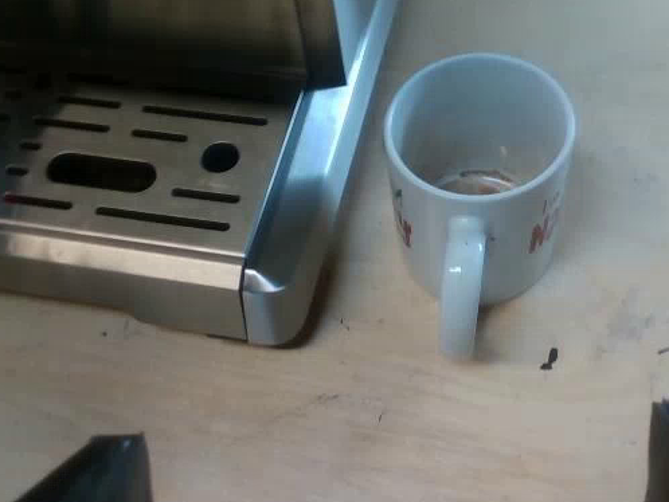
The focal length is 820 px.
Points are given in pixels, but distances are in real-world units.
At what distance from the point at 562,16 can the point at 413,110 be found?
18.9cm

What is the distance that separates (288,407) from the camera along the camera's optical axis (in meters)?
0.397

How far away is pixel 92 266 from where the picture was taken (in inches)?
15.41

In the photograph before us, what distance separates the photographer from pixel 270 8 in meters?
0.401

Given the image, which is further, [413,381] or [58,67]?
[58,67]

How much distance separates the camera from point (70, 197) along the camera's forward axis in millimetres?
407

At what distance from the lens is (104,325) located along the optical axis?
17.07 inches

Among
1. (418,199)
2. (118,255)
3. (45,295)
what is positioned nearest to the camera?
(418,199)

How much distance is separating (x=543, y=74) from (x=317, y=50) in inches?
4.54

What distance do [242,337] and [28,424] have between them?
4.44 inches

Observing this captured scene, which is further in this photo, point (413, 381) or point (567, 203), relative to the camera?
point (567, 203)

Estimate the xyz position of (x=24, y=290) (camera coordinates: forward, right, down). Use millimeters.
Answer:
(429, -157, 21)

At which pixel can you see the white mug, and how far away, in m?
[477, 168], 0.428 m

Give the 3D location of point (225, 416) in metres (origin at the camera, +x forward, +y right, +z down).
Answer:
(0.398, -0.053, 0.081)

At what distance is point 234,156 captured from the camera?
16.30 inches

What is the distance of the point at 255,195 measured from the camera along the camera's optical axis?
1.294ft

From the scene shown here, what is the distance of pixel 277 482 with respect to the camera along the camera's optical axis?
0.378 metres

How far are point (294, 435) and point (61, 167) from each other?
0.587 ft
